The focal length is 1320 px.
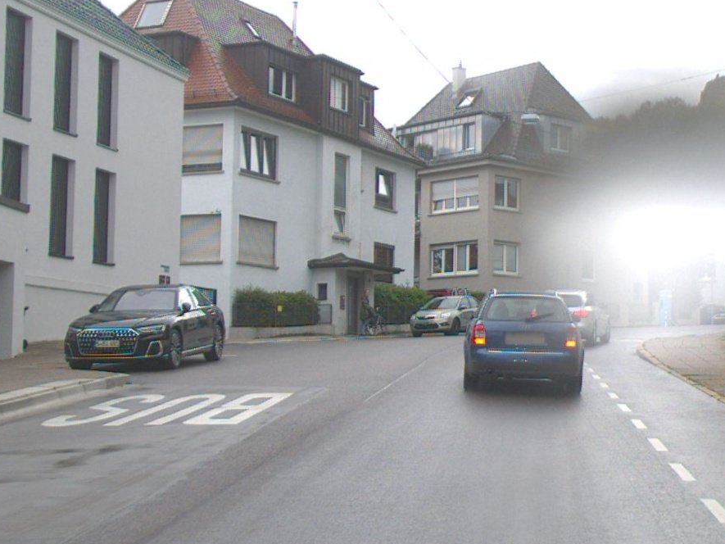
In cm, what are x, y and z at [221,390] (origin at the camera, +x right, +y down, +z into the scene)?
(-200, 163, 1945)

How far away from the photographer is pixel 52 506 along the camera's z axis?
9.55 m

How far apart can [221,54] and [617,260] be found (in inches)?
1087

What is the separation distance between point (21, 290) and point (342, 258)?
23.1m

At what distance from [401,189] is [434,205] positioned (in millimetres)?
9555

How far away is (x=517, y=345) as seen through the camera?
58.7 ft

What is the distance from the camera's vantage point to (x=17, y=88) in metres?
31.9

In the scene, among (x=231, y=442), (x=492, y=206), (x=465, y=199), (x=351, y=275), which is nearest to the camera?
(x=231, y=442)

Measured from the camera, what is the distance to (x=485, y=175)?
63.6m

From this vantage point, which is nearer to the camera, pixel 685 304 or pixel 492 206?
pixel 492 206

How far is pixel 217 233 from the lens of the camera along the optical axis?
4729 cm

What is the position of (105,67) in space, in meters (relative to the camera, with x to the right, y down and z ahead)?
(-6.63, -5.07, 35.71)

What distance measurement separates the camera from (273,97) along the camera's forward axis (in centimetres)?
5017

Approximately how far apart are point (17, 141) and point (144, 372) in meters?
9.58

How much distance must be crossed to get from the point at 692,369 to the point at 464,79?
2013 inches

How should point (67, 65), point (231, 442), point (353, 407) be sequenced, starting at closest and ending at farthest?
point (231, 442)
point (353, 407)
point (67, 65)

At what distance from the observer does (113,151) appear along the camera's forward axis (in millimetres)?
35802

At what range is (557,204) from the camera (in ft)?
217

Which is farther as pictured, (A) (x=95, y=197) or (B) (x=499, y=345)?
(A) (x=95, y=197)

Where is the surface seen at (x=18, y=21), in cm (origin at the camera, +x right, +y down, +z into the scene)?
(-793, -556, 3218)

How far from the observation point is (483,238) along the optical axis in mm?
63473

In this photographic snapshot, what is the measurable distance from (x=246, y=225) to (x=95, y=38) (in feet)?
45.2

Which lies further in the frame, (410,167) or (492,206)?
(492,206)
